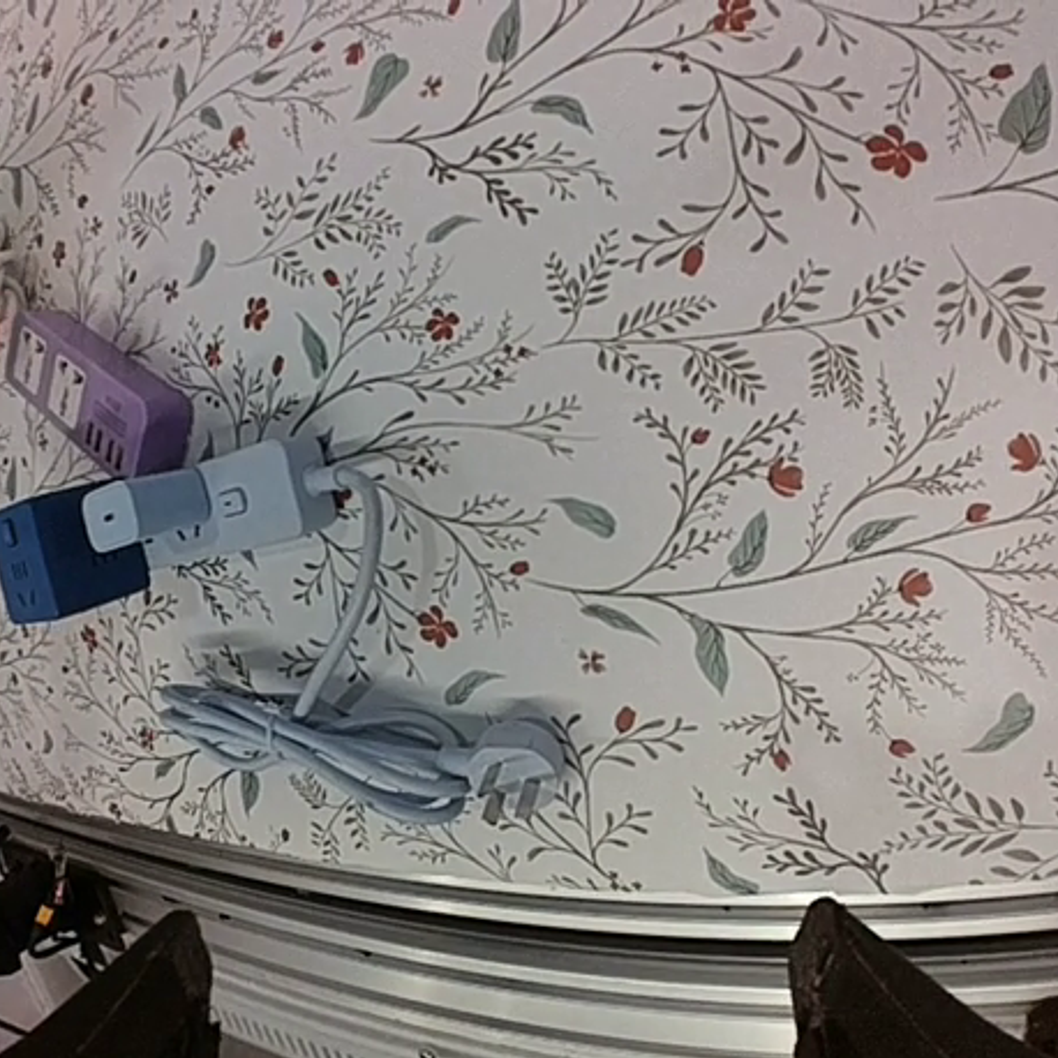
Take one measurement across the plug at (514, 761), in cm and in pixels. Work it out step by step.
Actual span ≈ 3.7 cm
Endpoints: (476, 793), (551, 732)
Span in the image = sqrt((551 - 476)^2 + (793 - 732)^2) = 97 px
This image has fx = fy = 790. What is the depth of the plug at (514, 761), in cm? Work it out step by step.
Depth = focal length * actual span / span in the image = 790 * 3.7 / 97 = 30.1 cm
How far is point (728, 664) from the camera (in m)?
0.268
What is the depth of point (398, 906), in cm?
37.9
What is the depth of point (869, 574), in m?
0.239
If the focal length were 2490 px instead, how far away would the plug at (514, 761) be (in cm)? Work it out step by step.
Depth = focal length * actual span / span in the image = 2490 * 3.7 / 97 = 95.0 cm
